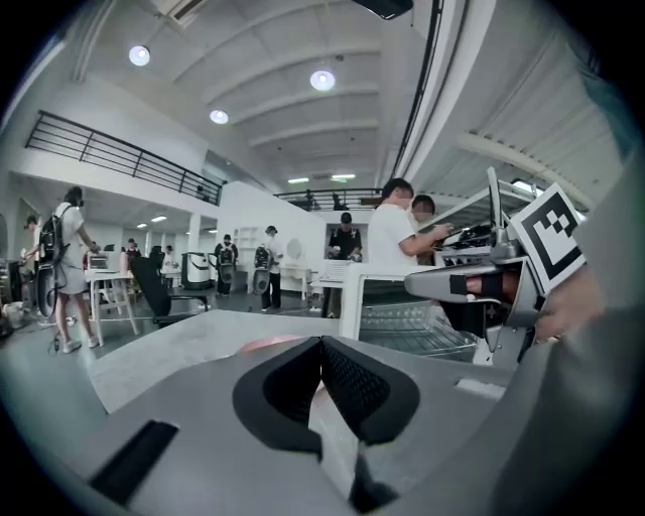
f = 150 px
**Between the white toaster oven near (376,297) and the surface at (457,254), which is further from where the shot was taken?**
The surface at (457,254)

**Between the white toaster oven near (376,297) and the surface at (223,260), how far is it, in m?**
Approx. 3.532 m

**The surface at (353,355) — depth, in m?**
Approx. 0.074 m

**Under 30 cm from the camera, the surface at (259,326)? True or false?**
False

